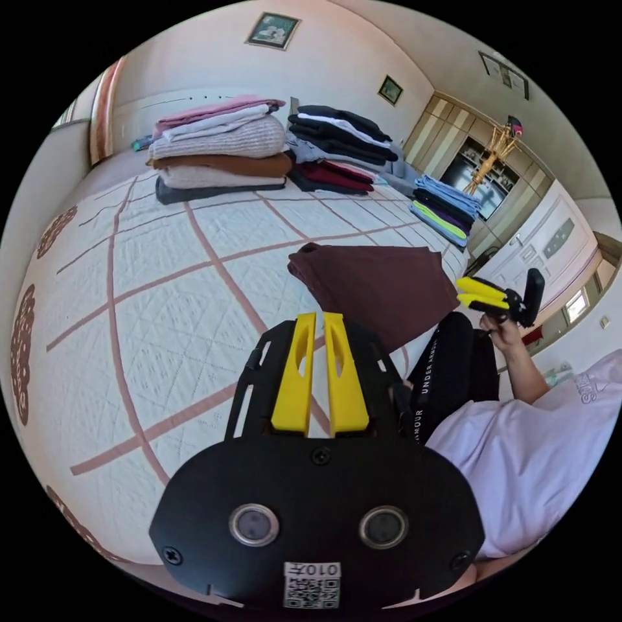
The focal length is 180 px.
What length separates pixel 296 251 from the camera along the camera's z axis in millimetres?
364

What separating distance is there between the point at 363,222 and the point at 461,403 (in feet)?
2.012

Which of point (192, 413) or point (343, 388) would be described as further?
point (192, 413)

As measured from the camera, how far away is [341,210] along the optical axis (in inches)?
21.91

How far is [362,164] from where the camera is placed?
0.537 meters

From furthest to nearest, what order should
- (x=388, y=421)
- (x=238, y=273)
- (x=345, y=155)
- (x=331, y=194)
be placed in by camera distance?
1. (x=331, y=194)
2. (x=345, y=155)
3. (x=238, y=273)
4. (x=388, y=421)

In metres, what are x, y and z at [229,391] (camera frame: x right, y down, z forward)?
(-0.098, 0.085, 0.191)

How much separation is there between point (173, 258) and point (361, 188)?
78.0 cm

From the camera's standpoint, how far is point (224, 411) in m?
0.177

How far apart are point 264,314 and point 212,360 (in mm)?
98

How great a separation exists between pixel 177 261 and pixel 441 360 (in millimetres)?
669

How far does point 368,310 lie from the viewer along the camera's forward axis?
0.328 metres

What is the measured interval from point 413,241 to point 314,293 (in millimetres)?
579

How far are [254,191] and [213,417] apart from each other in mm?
594

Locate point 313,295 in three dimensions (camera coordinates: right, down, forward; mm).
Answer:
(3, -36, 291)

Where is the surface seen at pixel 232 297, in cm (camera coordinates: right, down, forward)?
(-12.2, -3.1, 26.1)

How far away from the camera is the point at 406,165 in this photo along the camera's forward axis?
2853mm

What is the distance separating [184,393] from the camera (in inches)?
6.72

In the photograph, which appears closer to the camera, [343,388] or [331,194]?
[343,388]

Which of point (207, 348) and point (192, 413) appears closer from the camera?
point (192, 413)

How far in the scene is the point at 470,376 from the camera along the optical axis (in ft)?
1.294

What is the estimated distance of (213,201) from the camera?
0.392 metres

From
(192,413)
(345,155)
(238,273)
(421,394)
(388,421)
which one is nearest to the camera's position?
(388,421)
